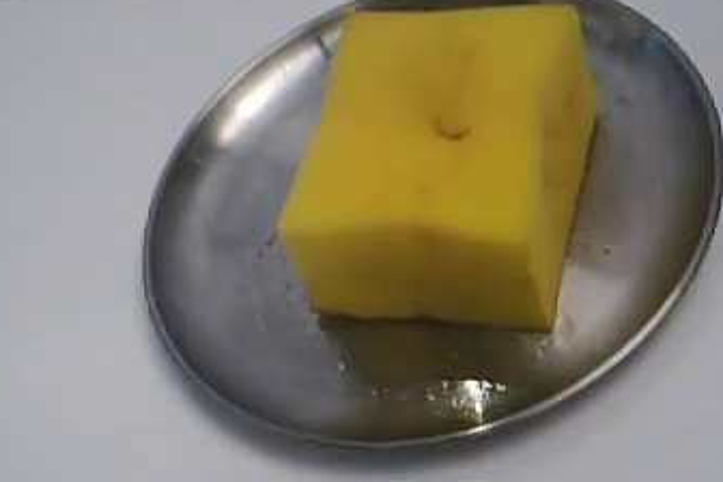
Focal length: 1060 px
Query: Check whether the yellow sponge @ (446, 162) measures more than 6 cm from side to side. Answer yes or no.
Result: Yes
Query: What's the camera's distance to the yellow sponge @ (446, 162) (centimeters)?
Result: 41.4 cm
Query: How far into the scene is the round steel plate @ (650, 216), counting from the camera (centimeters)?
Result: 44.7 cm
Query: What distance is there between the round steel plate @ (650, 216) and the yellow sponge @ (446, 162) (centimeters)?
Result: 9.4 cm
